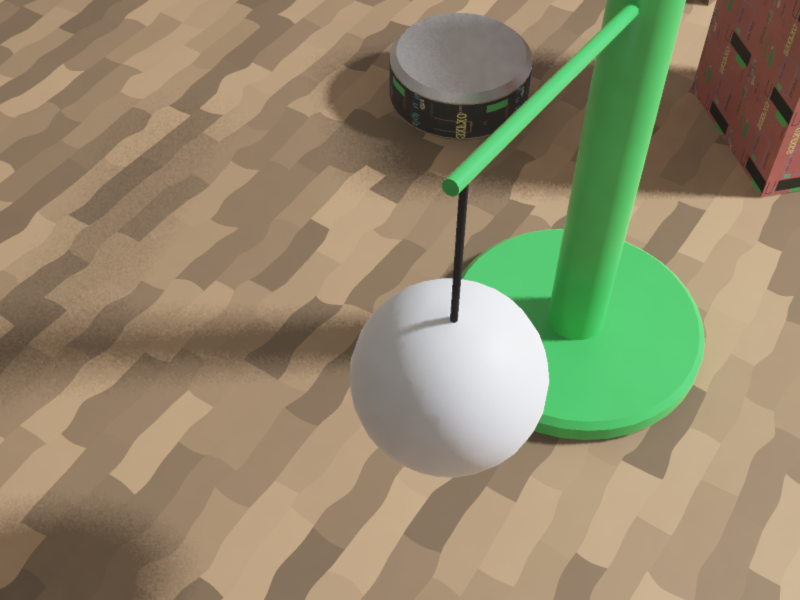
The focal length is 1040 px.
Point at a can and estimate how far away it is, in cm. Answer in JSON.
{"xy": [459, 75], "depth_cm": 59.9}
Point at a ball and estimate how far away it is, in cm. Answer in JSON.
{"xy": [449, 378], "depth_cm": 31.6}
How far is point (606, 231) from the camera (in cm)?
44.4
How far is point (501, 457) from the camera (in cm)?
33.4
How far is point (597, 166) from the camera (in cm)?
41.8
